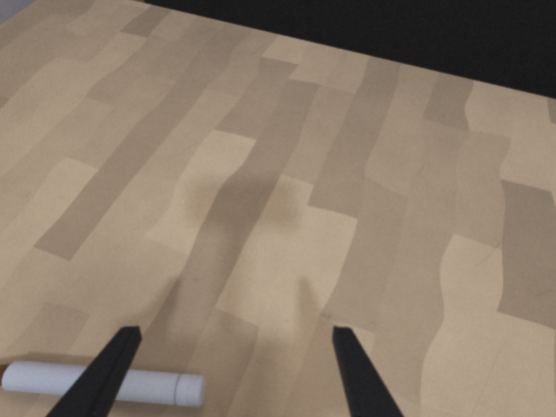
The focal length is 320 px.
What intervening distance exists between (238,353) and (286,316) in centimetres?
3.3

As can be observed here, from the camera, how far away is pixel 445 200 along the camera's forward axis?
224 mm

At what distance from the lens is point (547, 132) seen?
26.0cm

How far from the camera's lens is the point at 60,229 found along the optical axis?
0.665ft

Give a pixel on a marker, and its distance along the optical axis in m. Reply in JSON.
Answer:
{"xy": [67, 374], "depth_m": 0.147}

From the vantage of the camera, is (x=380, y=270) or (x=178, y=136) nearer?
(x=380, y=270)

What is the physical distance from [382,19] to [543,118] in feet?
0.766

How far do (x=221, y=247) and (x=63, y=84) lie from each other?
0.724ft

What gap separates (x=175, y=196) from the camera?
219 mm

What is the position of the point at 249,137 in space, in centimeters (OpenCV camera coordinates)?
(-2.3, -5.6, 25.0)

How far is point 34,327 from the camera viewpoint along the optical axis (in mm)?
170

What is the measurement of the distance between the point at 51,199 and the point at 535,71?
1.719ft

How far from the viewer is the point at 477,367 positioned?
0.168 metres

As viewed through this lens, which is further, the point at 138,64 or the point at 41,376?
the point at 138,64

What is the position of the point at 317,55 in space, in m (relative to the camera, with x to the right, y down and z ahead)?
(0.037, -0.145, 0.306)

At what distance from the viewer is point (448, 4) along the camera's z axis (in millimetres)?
376

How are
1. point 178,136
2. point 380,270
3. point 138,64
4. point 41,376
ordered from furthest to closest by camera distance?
point 138,64
point 178,136
point 380,270
point 41,376

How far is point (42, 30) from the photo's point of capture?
1.050ft
